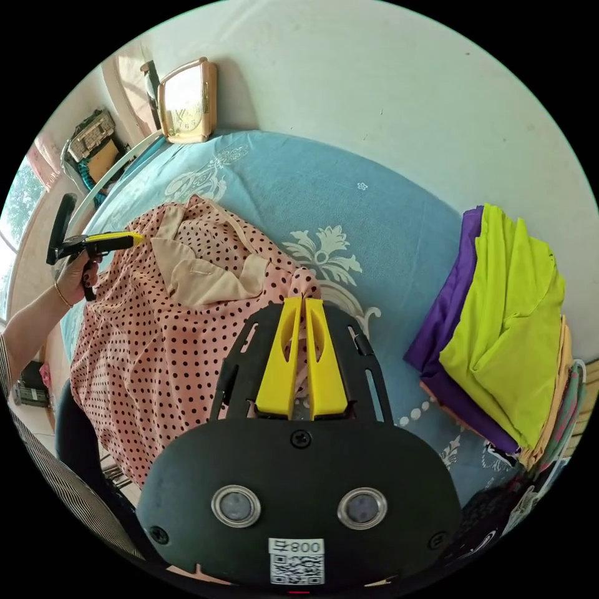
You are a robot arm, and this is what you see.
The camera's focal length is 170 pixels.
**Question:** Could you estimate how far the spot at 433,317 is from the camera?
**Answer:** About 204 mm

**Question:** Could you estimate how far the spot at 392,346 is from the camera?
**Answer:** About 233 mm

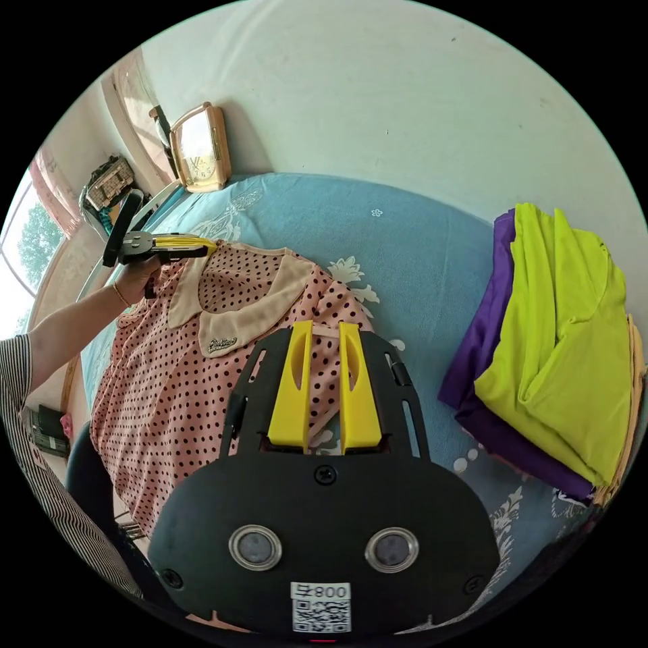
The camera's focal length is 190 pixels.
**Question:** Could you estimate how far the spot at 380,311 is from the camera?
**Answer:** About 249 mm

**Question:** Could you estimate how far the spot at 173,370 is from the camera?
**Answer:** About 241 mm

